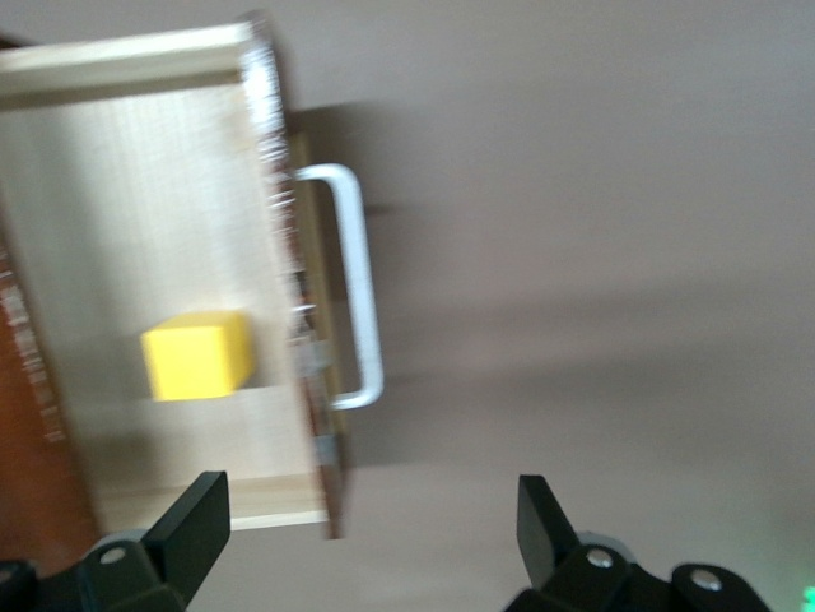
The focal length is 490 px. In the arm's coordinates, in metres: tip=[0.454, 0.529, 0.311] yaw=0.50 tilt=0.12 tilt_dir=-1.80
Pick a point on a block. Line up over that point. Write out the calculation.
Block: pixel (195, 356)
Going straight down, the gripper lands at: (423, 300)
Gap right in the image ≈ -0.139 m
Gap up in the image ≈ -0.003 m
Image right, in the arm's axes = (cos(yaw), sin(yaw)) = (cos(0.50), sin(0.50)) = (0.878, 0.479)
Image up, in the arm's axes = (-sin(yaw), cos(yaw)) = (-0.479, 0.878)
Move = gap right × image right + gap up × image up = -0.139 × (0.878, 0.479) + (-0.003) × (-0.479, 0.878) = (-0.121, -0.069) m
Target = tip + move = (0.454, 0.529) + (-0.121, -0.069) = (0.333, 0.460) m
Length of the move = √((-0.121)² + (-0.069)²) = 0.139 m
Lined up to begin with (within 0.02 m)? 0.139 ≥ 0.02, so no
